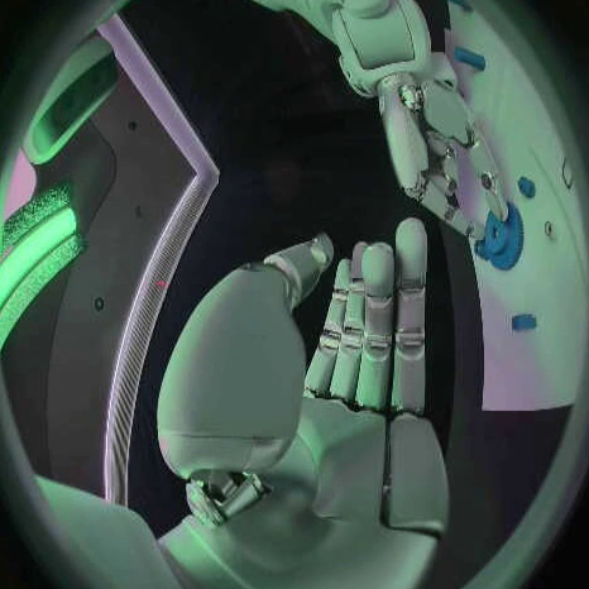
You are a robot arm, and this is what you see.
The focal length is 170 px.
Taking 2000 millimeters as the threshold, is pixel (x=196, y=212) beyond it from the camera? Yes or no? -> No.
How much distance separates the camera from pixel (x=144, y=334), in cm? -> 86.3 centimeters.
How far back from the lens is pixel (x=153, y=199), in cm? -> 93.0 centimeters.
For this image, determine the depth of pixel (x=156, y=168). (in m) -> 0.915 meters.
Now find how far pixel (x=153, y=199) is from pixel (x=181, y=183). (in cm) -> 27.7 centimeters.
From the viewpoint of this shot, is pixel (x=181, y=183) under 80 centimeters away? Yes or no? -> No.
